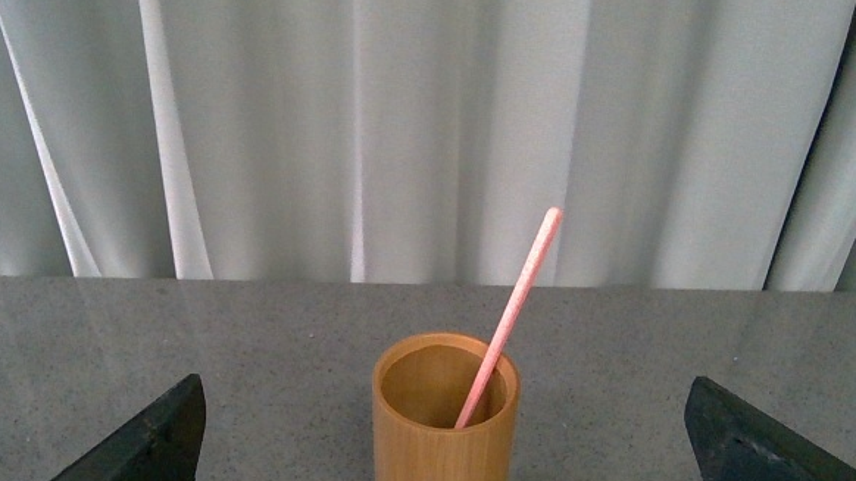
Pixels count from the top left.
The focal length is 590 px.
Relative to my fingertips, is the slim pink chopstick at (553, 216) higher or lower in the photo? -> higher
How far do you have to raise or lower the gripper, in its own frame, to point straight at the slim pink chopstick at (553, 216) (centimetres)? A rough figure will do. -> down: 7 cm
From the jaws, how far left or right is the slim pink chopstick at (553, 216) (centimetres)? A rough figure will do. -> right: 8 cm
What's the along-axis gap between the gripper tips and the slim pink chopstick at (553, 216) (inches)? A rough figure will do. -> 8 in
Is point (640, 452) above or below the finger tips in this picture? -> below
